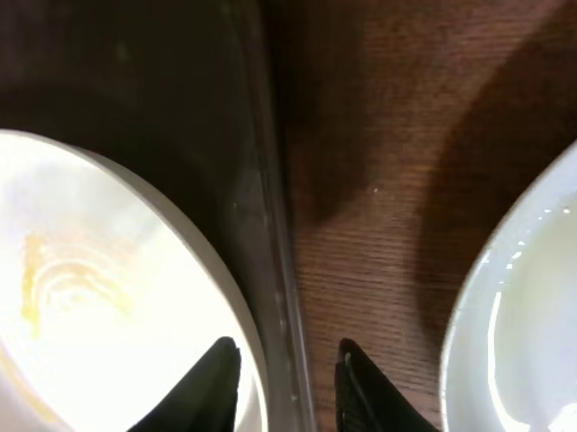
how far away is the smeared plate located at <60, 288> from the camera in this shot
167 mm.
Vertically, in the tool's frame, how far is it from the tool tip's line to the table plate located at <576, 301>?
Up 11 mm.
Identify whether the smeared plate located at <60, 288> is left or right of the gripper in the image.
Left.
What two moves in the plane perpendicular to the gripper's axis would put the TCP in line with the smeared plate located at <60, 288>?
Left 97 mm, down 28 mm.
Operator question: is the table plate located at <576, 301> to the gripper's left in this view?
No.
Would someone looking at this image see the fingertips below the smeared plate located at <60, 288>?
Yes.
